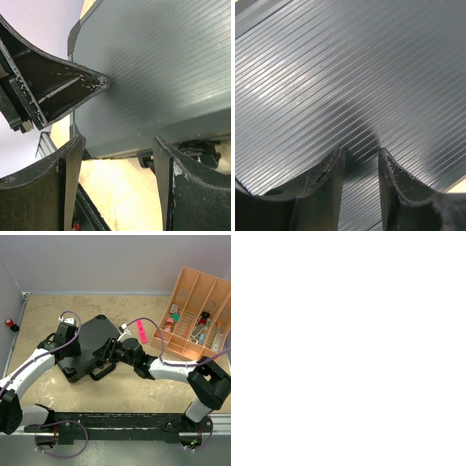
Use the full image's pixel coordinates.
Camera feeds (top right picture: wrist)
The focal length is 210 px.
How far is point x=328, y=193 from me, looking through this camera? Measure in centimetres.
Approximately 8 centimeters.
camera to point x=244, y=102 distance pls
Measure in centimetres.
Roughly 14 centimeters.
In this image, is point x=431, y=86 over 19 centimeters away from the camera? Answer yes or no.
no
